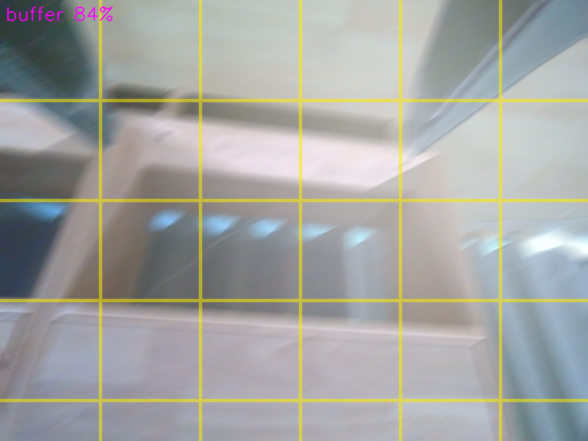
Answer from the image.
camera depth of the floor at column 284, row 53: 66.3 cm.
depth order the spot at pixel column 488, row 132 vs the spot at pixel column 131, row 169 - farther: The spot at pixel column 488, row 132.
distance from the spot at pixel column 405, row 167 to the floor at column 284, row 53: 31.5 cm.
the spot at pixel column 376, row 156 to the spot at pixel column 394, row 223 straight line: 19.6 cm.
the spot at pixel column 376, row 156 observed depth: 69.6 cm.
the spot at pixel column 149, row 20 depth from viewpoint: 61.3 cm.
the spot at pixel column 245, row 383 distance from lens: 42.5 cm.
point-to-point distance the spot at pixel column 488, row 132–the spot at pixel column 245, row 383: 73.8 cm.
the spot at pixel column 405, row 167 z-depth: 72.2 cm.
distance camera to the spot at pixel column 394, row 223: 82.5 cm.
